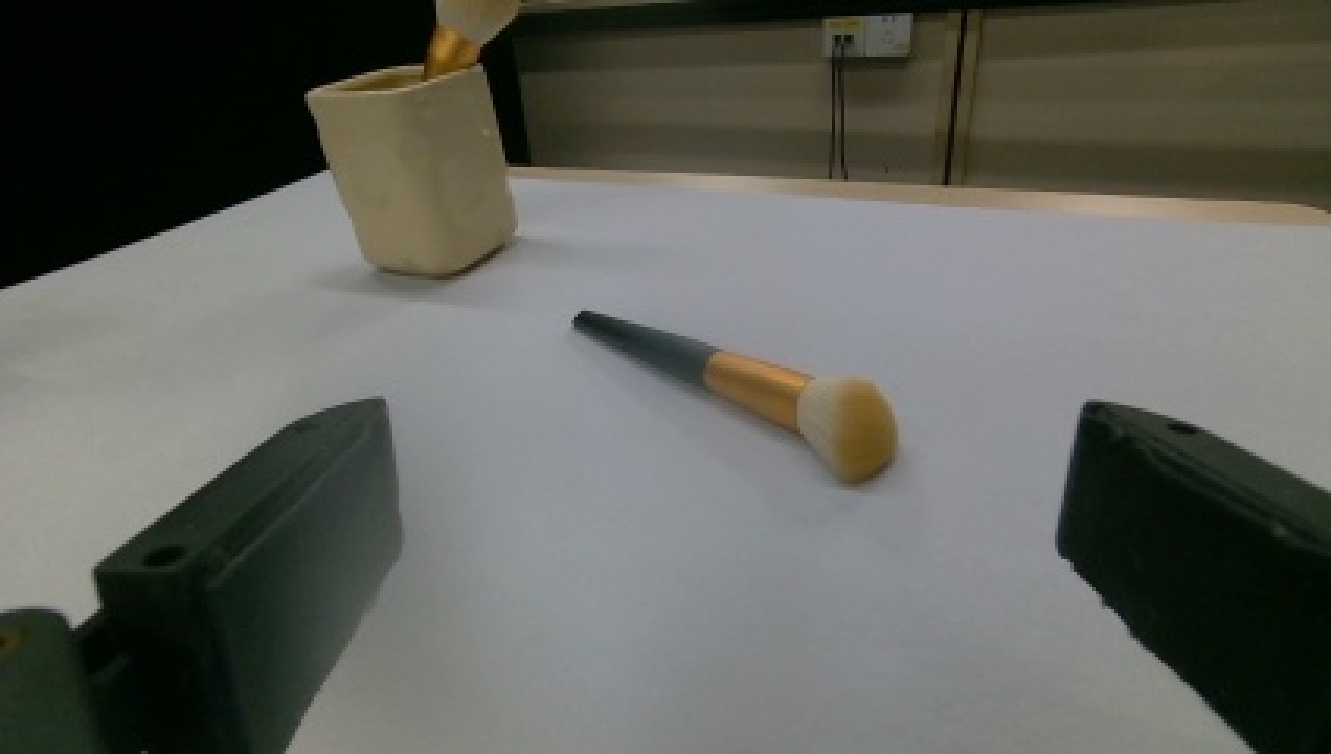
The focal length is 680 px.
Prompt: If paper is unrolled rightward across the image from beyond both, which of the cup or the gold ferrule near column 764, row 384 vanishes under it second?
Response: The gold ferrule

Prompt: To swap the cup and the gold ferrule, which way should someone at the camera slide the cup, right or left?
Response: Right

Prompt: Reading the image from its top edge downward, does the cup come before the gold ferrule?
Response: Yes

